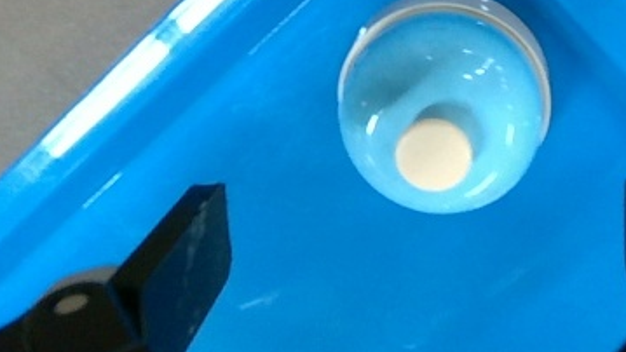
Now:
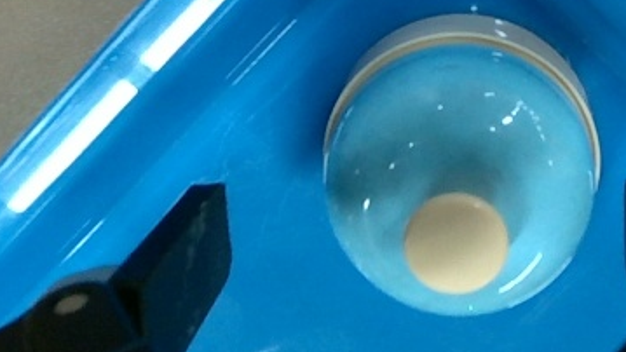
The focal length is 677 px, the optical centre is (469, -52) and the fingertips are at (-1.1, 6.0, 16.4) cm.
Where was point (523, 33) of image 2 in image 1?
[500, 8]
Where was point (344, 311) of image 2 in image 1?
[347, 213]
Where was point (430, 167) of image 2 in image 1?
[419, 100]
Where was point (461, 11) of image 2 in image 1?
out of view
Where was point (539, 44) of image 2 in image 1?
[510, 16]
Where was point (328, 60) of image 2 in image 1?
[346, 17]
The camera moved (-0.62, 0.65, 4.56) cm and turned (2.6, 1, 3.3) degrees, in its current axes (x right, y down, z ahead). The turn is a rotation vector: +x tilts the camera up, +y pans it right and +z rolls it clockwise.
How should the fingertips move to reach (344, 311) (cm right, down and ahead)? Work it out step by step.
Match in image 1: (347, 213)
Lens distortion: small
Corrected for the turn = (347, 213) rotated by (-2.6, -1, -3.3) degrees = (349, 257)
Disparity in y = 257 − 311 = -54 px
Pixels from centre = 257 − (-52) = 309 px
Depth = (focal length × move down − pixels from centre × move ahead) ÷ disparity = (677 × 0.65 − 309 × 4.56) ÷ (-54) = (440.05 − 1409.04) ÷ (-54) = -968.99 ÷ (-54) = 17.9 cm
Right of the camera = (x − centre x) × depth ÷ focal length = (344 − 469) × 17.9 ÷ 677 = -3.3 cm
Down from the camera = (y − centre y) × depth ÷ focal length = (311 − (-52)) × 17.9 ÷ 677 = 9.6 cm
Offset = (right, down, depth) − fingertips = (-3.3, 9.6, 17.9) − (-1.1, 6.0, 16.4) = (-2.2, 3.6, 1.5) cm
If I closed now, would that point be between the fingertips? no
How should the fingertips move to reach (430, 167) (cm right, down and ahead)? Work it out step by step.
Match in image 1: (419, 100)
Lens distortion: small
Corrected for the turn = (419, 100) rotated by (-2.6, -1, -3.3) degrees = (416, 136)
Disparity in y = 136 − 167 = -31 px
Pixels from centre = 136 − (-52) = 188 px
Depth = (focal length × move down − pixels from centre × move ahead) ÷ disparity = (677 × 0.65 − 188 × 4.56) ÷ (-31) = (440.05 − 857.28) ÷ (-31) = -417.23 ÷ (-31) = 13.5 cm
Right of the camera = (x − centre x) × depth ÷ focal length = (430 − 469) × 13.5 ÷ 677 = -0.8 cm
Down from the camera = (y − centre y) × depth ÷ focal length = (167 − (-52)) × 13.5 ÷ 677 = 4.4 cm
Offset = (right, down, depth) − fingertips = (-0.8, 4.4, 13.5) − (-1.1, 6.0, 16.4) = (0.3, -1.6, -2.9) cm
If I closed now, would that point be between the fingertips? no
